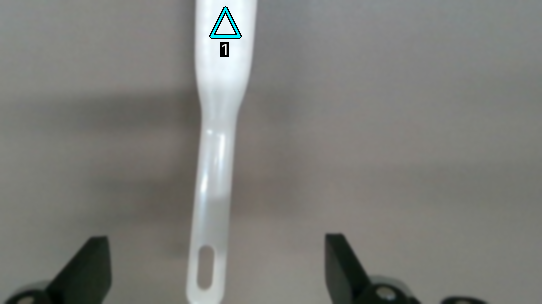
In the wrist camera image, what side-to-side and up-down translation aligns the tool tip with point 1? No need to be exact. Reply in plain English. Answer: You'd go 0 centimetres right and 10 centimetres up.
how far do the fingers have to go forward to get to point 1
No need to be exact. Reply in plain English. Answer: 7 centimetres along the approach axis.
